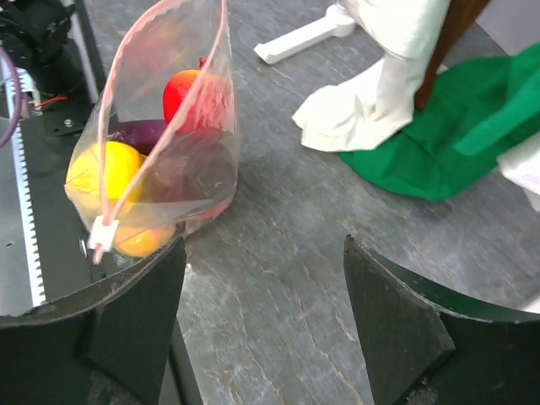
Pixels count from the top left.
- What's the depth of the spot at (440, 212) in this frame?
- About 46.4 cm.
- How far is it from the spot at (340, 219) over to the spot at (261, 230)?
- About 10.8 cm.
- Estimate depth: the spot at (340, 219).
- About 45.0 cm.
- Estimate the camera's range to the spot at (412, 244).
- About 44.1 cm.
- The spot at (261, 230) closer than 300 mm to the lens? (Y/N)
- N.
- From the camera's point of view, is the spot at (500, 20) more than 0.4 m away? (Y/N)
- Y.
